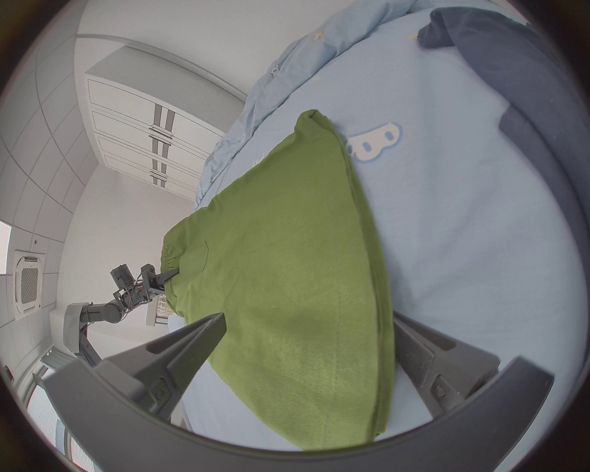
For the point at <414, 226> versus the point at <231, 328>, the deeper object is the point at <231, 328>.
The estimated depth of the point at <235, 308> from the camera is 14.1cm.
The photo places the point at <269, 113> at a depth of 38.4cm.
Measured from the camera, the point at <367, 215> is 9.4cm away.
